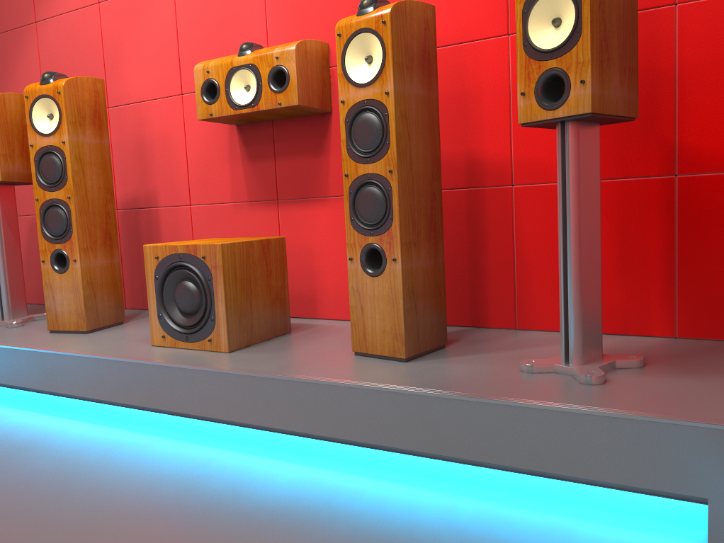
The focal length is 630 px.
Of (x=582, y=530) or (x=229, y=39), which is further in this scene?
(x=229, y=39)

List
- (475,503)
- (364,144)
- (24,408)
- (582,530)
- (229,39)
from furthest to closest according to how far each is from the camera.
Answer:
1. (229,39)
2. (24,408)
3. (364,144)
4. (475,503)
5. (582,530)

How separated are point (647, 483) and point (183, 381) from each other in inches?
51.0

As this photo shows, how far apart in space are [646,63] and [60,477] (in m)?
2.08

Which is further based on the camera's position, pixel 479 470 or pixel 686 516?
pixel 479 470

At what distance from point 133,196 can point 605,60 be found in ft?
7.62

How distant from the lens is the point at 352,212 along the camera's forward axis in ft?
6.12

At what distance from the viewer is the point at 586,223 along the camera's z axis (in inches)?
62.5

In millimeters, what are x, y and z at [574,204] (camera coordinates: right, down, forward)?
(530, -168, 1564)

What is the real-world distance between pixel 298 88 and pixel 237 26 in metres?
0.61

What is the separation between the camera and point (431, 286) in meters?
1.90

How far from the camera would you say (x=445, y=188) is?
227 cm

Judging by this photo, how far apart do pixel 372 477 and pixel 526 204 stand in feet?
3.45

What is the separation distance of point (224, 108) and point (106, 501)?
1.49 meters

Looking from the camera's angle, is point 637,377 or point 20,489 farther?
point 20,489

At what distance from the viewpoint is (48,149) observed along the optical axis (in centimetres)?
249

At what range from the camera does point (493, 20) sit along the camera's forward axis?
6.94 feet

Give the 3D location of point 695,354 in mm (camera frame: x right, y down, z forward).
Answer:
(926, 230, 1745)

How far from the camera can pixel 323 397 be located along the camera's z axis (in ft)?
5.45

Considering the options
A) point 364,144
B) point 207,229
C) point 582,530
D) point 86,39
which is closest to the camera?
point 582,530

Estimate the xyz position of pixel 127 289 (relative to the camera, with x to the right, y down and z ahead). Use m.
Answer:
(-1.18, 0.09, 3.17)

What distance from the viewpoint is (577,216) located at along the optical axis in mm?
1567

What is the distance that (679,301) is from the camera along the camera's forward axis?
1.93 metres
